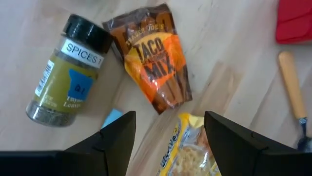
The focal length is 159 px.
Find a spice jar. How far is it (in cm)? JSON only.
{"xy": [65, 69], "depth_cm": 13.8}
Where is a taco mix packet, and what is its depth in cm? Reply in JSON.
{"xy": [155, 57], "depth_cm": 17.1}
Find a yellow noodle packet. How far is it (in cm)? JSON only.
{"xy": [187, 149], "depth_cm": 17.6}
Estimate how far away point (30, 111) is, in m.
0.14
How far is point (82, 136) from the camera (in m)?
0.19
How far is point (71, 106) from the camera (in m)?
0.15
